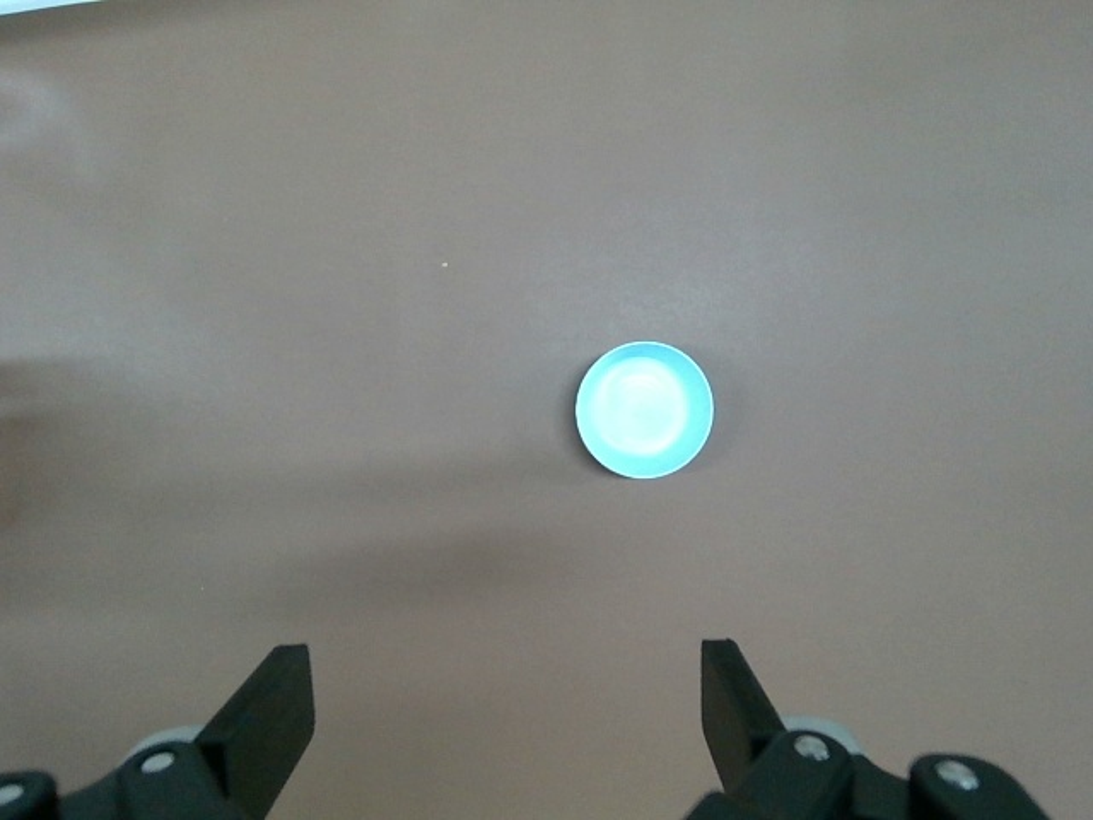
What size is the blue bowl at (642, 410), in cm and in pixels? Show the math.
Physical size ≈ 12.7 cm
Edges: (574, 410), (714, 410)
Size in the image = 714 − 574 = 140 px
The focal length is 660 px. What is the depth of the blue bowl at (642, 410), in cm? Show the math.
Distance = focal length × physical size ÷ size in the image = 660 × 12.7 ÷ 140 = 59.9 cm
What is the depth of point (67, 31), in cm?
61.2
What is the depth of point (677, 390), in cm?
61.1
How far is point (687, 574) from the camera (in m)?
0.633
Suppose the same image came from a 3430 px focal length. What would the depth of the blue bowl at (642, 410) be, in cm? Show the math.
Distance = focal length × physical size ÷ size in the image = 3430 × 12.7 ÷ 140 = 311.1 cm
